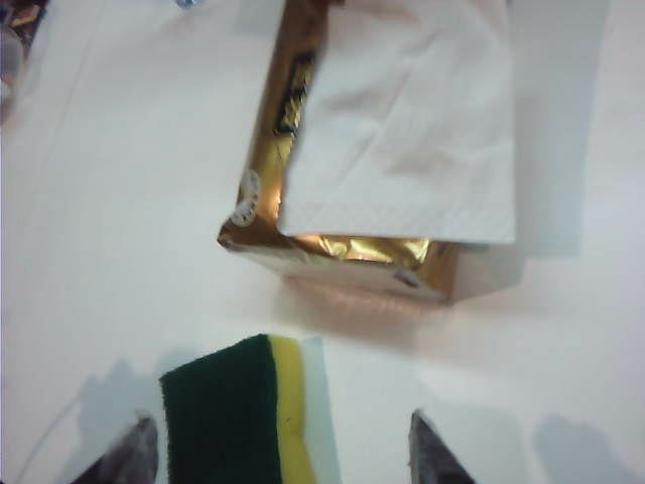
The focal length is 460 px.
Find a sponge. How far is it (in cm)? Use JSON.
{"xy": [234, 402], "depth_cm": 21.1}
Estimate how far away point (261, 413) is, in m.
0.20
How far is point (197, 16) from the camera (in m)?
0.39
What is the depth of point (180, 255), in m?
0.31
